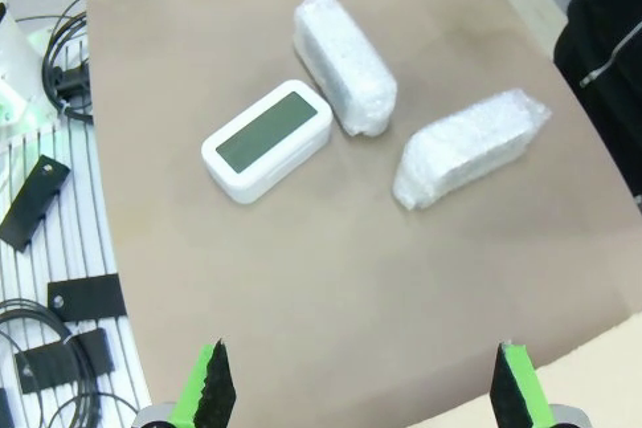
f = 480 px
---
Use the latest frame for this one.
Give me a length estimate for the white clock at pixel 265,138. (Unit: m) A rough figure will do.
0.14 m.
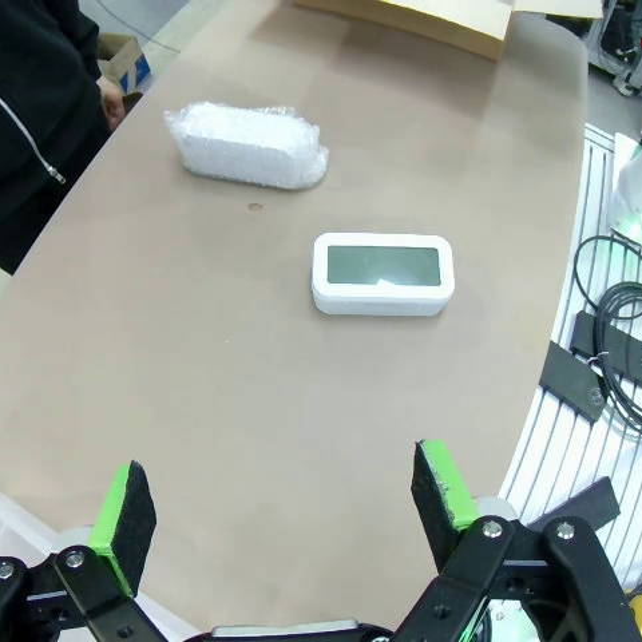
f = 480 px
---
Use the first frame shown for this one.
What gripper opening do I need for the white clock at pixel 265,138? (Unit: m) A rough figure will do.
0.08 m.
